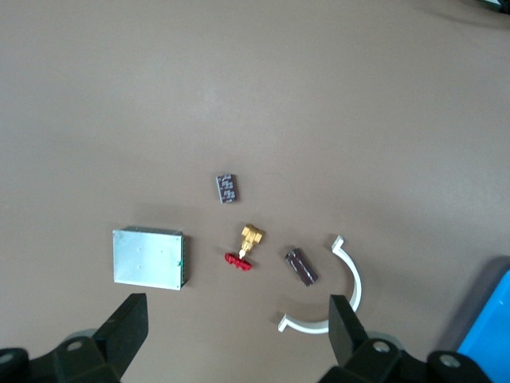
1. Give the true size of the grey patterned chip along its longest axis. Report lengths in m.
0.050
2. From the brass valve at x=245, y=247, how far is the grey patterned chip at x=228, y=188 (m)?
0.105
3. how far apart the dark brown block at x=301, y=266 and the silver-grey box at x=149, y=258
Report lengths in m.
0.270
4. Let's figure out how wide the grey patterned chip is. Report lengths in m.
0.034
